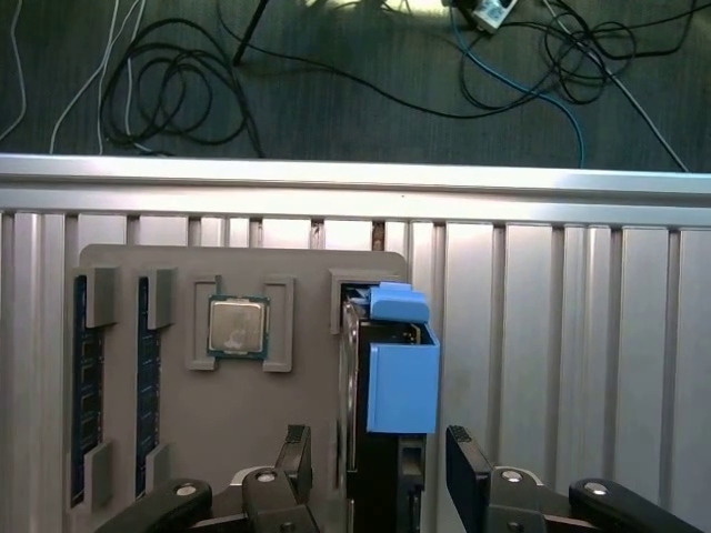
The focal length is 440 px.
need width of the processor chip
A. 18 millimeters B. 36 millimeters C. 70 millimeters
B.
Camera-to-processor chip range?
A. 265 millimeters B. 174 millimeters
A.
